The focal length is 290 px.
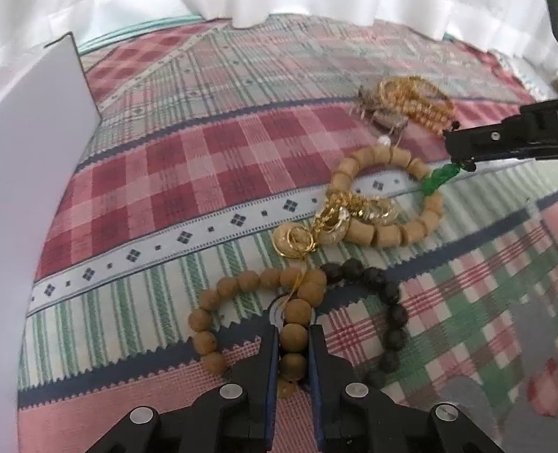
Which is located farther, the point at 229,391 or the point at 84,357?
the point at 84,357

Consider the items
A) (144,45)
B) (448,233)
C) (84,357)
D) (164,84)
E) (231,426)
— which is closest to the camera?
(231,426)

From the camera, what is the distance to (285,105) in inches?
9.38

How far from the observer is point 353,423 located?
0.06 m

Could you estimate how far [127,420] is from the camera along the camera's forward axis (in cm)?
5.7

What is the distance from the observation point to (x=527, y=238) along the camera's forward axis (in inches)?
7.10

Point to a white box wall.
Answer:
(9, 211)

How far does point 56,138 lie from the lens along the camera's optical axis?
165 millimetres

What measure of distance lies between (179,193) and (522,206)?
0.29 meters

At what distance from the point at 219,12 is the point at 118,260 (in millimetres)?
407

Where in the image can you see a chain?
(331, 223)

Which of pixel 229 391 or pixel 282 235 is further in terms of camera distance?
pixel 282 235

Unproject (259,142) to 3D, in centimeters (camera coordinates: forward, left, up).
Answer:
(21.0, 1.4, 6.2)

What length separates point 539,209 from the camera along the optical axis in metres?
0.20

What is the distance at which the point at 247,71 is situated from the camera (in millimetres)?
271

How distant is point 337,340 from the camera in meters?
0.14

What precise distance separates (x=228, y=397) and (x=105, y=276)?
0.397 feet

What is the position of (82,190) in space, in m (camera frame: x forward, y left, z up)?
(0.183, 0.147, 0.031)

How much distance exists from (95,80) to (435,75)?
43.1 cm

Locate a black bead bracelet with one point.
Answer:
(391, 304)
